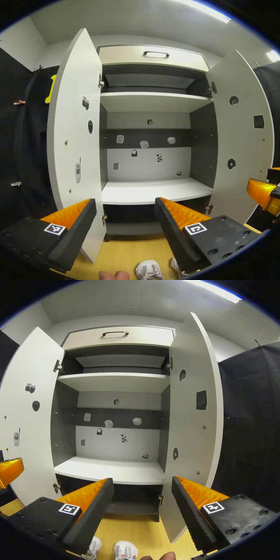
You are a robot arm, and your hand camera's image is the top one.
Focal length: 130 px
depth at the spot at pixel (95, 80): 13.8 inches
the spot at pixel (133, 229) depth beyond the spot at pixel (75, 83): 7.9 inches
3D dist the shoe cabinet seen at (148, 191) to the spot at pixel (44, 221): 19.6 inches
less depth (the shoe cabinet seen at (148, 191) vs the spot at pixel (152, 172)): the shoe cabinet seen at (148, 191)
sensor-to-spot at pixel (44, 221) distance: 2.5 inches
depth to the spot at pixel (138, 150): 27.0 inches
